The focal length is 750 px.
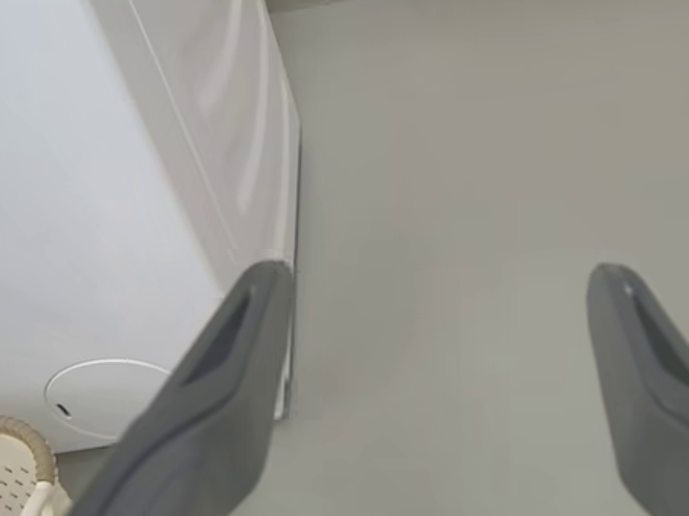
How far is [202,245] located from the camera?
1.626 feet

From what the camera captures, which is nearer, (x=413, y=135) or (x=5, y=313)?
(x=5, y=313)

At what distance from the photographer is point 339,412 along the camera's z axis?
2.142 ft

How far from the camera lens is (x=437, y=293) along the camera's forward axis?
0.723 m

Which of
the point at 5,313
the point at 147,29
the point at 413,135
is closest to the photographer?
the point at 147,29

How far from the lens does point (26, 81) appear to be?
405 mm

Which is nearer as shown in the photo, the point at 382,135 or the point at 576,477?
the point at 576,477

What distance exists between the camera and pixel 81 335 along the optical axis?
0.546 metres

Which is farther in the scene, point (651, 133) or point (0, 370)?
point (651, 133)

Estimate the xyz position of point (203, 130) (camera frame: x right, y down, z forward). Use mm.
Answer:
(-95, -86, 515)

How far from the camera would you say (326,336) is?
28.19 inches

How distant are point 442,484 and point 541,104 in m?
0.508

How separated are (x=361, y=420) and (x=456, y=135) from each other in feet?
1.295

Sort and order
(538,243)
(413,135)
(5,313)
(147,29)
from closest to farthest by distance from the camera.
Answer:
(147,29) < (5,313) < (538,243) < (413,135)

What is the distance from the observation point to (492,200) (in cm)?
79.8

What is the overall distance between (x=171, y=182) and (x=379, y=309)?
12.44 inches

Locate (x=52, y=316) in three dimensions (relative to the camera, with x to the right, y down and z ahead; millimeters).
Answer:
(-196, 39, 531)

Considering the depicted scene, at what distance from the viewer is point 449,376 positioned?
0.654 m

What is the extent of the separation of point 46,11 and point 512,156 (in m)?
0.574

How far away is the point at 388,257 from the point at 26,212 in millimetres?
383

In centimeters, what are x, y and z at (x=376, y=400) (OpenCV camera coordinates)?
(2.7, 12.2, 65.2)

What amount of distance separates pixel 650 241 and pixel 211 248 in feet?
1.421

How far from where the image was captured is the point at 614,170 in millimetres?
789
